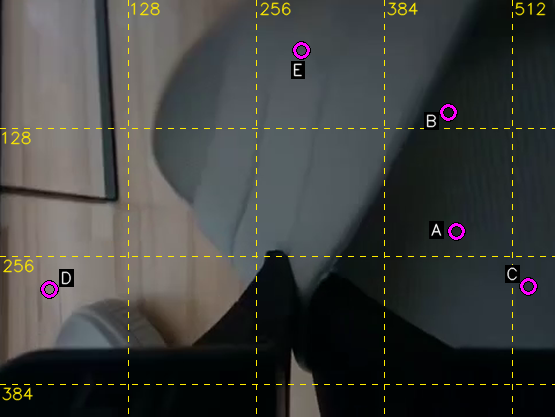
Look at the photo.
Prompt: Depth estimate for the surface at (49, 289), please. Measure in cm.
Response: 25.2

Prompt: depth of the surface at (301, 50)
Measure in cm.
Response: 15.6

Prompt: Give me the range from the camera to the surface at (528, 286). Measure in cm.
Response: 11.8

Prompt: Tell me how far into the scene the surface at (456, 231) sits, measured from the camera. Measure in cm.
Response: 12.8

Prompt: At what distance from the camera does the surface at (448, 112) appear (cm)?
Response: 12.8

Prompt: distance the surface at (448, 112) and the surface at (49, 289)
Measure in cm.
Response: 26.5

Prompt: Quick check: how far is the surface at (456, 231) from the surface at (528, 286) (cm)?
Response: 2.6

